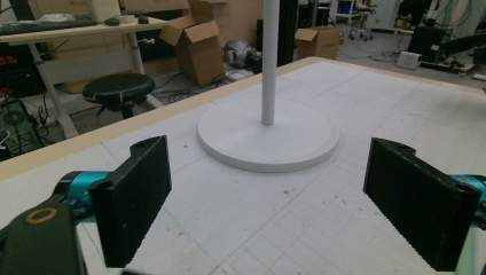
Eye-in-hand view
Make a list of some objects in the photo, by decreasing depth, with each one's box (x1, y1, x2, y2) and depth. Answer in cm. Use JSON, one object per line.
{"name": "office chair", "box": [348, 0, 377, 41], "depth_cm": 440.2}
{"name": "cardboard box", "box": [295, 26, 340, 60], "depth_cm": 285.8}
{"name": "cardboard box", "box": [160, 0, 225, 85], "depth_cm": 203.3}
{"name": "white desk", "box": [0, 18, 166, 139], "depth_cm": 156.3}
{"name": "black round stool", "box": [83, 73, 155, 119], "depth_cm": 106.3}
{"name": "white round base stand", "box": [198, 99, 339, 172], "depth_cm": 34.0}
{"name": "white desk", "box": [0, 58, 486, 275], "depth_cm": 23.7}

